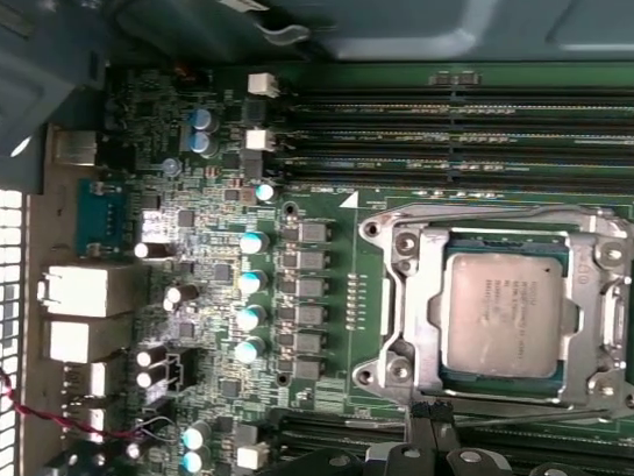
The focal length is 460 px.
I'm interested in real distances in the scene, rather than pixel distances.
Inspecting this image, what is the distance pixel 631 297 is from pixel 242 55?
16.6cm

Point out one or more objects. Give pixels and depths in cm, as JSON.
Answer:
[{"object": "cpu cover", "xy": [427, 304], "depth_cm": 16.2}, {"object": "green motherboard", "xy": [197, 304], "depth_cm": 18.6}]

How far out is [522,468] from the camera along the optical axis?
6.30 inches

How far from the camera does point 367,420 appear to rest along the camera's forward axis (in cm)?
17.2

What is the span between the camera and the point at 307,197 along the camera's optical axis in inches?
6.98

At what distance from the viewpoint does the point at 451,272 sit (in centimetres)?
16.0

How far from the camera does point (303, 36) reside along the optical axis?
0.158 m

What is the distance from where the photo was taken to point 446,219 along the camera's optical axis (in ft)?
0.538

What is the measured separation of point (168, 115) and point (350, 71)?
7.6cm

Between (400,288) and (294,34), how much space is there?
3.75 inches

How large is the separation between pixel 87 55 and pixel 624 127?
179mm

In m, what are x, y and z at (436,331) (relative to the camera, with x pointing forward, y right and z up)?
(0.161, 0.042, -0.033)

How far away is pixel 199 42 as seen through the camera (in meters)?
0.166

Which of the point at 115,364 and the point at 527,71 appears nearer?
the point at 527,71

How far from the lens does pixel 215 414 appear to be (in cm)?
18.5

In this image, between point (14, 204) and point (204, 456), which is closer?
point (14, 204)

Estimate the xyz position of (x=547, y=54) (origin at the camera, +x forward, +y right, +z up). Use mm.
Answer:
(156, 80, 64)

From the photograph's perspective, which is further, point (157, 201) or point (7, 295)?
point (157, 201)
